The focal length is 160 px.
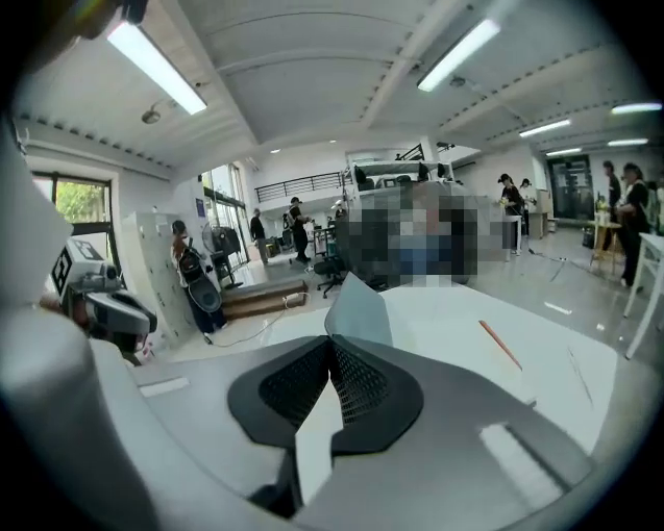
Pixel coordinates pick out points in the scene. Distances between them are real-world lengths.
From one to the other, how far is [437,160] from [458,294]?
3563 mm

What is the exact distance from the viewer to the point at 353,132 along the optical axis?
7.425ft

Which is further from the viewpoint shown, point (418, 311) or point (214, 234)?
point (214, 234)

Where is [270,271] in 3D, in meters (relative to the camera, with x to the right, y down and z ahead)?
(-1.509, 0.146, 3.717)

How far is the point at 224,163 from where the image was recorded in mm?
2154

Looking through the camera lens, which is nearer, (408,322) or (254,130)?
(408,322)

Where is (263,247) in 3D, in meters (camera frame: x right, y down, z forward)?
(-1.952, -0.511, 4.236)

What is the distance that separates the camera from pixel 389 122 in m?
2.268

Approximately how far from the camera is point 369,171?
2279mm

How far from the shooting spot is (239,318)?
2.215m

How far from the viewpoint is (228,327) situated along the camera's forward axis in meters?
2.001

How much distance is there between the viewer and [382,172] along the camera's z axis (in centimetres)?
241.1

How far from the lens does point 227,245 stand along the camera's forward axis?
3.530 meters

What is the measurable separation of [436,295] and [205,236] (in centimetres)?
429.1

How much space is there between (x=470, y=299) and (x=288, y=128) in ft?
10.360

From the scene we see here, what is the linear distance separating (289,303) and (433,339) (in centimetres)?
214.7

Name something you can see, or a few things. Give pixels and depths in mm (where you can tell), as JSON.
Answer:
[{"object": "grey leaf", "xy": [359, 309]}, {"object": "white page", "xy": [459, 331], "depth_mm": 312}]

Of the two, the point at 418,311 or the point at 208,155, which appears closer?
the point at 418,311
